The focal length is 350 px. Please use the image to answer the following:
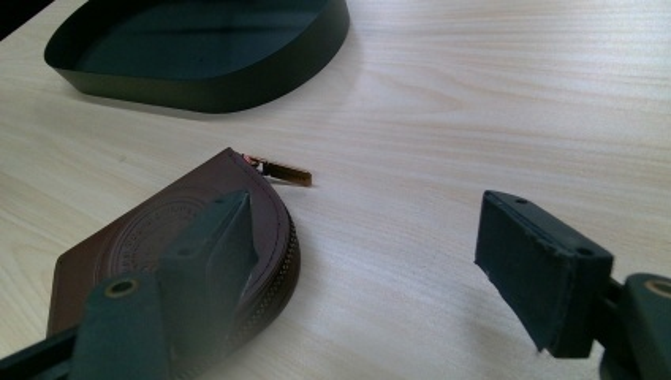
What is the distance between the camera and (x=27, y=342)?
0.172 meters

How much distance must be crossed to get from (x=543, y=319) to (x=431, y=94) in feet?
0.479

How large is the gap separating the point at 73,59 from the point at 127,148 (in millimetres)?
180

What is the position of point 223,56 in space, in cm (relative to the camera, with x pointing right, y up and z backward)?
(-8.8, 10.6, -27.3)

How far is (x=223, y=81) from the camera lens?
209 millimetres

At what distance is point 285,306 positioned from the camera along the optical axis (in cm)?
14.9

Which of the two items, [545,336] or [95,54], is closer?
[545,336]

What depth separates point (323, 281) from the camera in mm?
151

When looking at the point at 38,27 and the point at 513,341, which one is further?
the point at 38,27

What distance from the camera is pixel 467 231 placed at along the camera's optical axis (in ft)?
0.477

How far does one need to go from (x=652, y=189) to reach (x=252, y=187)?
16.5 cm

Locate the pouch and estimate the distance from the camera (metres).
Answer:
(159,238), 0.151 metres

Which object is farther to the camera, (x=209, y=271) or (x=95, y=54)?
(x=95, y=54)

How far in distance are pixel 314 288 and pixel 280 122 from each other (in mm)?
109

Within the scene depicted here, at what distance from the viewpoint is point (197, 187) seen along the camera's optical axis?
165 millimetres

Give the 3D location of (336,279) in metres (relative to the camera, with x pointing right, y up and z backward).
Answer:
(0.001, -0.039, -0.150)

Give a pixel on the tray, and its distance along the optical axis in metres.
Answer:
[197,48], 0.293 metres

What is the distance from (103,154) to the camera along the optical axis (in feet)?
0.807

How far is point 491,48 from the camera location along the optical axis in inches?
7.92
